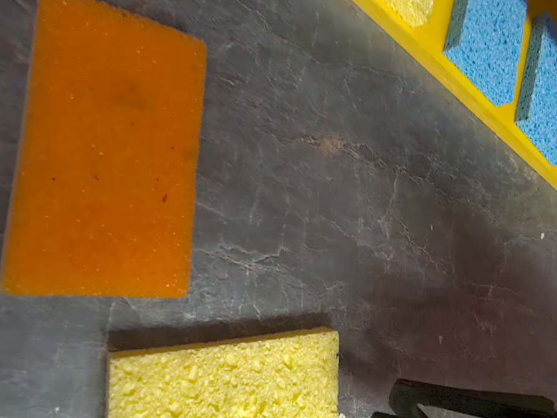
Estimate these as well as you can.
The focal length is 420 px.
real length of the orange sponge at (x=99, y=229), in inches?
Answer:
About 4.5 inches
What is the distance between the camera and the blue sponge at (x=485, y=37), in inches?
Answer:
About 13.2 inches
